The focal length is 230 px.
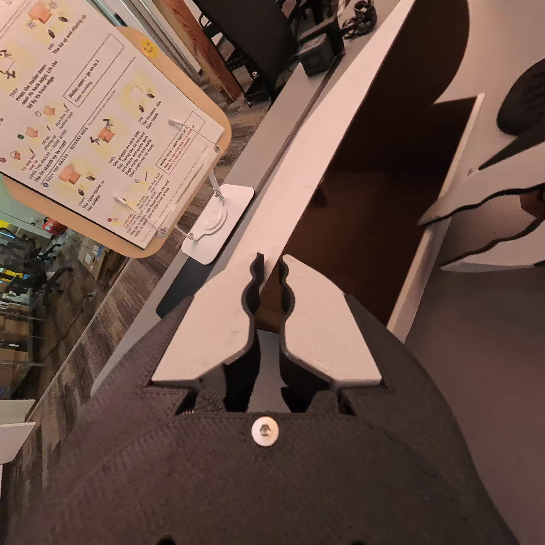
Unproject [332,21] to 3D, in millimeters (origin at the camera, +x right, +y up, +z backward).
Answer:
(145, 608, -554)

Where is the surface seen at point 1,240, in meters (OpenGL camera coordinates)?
(-5.193, 0.613, -4.387)

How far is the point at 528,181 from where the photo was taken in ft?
0.537

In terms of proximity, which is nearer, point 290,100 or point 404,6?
point 404,6

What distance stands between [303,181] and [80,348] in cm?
319.4

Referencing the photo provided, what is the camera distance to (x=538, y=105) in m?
0.282

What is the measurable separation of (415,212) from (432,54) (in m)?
0.170

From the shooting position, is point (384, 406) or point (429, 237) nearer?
point (384, 406)

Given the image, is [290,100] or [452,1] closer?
[452,1]

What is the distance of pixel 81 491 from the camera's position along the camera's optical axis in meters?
0.042

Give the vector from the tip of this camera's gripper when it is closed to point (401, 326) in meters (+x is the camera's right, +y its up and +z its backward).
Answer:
(0.126, -0.061, -0.078)

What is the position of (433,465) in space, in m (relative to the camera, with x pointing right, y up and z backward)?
(0.034, -0.040, -0.048)

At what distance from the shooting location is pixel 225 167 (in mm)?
2248

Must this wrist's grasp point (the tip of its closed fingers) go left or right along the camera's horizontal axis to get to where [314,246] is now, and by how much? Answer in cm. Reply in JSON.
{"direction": "right", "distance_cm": 7.2}

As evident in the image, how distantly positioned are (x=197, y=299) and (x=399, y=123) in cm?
34.2

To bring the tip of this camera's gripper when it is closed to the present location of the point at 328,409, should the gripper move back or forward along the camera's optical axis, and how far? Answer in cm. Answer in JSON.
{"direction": "back", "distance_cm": 8.7}

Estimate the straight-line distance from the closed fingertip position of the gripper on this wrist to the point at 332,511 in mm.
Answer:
116

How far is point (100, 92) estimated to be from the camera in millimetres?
366

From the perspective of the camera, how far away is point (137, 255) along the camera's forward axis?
43.3cm

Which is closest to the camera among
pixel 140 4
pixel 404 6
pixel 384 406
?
pixel 384 406

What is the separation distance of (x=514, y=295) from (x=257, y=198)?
18.52 inches

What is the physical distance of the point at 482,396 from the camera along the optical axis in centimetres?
22.2

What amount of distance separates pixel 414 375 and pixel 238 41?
1.326m

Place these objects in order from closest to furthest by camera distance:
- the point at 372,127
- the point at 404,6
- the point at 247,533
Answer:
the point at 247,533, the point at 404,6, the point at 372,127

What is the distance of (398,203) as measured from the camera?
34.2cm

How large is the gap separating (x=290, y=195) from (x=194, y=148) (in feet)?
1.235

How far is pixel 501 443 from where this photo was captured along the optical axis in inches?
8.06
